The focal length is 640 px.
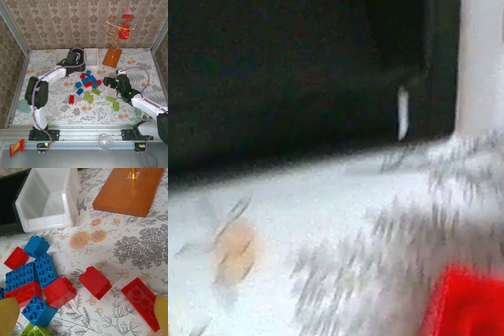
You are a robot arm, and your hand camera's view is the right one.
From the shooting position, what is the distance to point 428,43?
0.158m

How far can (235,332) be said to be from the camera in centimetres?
20.1

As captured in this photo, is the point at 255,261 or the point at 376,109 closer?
the point at 376,109

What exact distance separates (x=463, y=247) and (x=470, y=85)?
0.203ft

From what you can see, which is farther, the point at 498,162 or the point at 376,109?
the point at 498,162

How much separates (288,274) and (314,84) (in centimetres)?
6.6

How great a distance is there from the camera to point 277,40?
212 millimetres

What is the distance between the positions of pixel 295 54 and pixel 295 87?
0.157ft

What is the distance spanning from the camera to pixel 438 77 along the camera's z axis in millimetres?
166

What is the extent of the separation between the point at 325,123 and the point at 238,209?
50mm

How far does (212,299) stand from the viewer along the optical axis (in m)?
0.202

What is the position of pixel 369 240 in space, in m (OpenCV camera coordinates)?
(0.011, 0.023, 0.207)

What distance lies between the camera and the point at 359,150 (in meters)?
0.181

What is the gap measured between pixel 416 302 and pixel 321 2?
0.103 m

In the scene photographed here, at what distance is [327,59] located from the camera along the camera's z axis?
212mm

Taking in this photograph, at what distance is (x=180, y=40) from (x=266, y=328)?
0.095m

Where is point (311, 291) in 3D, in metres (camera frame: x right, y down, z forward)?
(-0.007, 0.037, 0.204)

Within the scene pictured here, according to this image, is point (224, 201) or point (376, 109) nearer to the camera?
point (376, 109)

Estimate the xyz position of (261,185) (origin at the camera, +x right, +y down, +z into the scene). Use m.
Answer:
(-0.023, 0.005, 0.208)

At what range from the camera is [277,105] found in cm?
16.7

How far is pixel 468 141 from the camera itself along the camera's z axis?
0.214m
